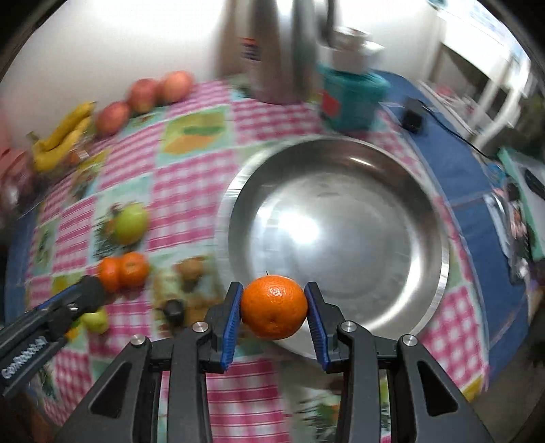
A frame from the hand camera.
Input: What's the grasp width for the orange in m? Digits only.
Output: 0.035
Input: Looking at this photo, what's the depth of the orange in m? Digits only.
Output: 0.097
